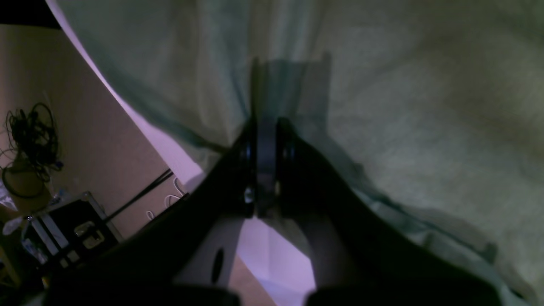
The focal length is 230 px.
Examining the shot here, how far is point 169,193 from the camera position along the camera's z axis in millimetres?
1268
